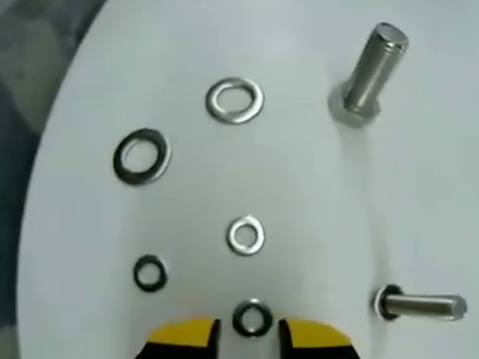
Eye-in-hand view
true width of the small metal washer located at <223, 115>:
35 mm
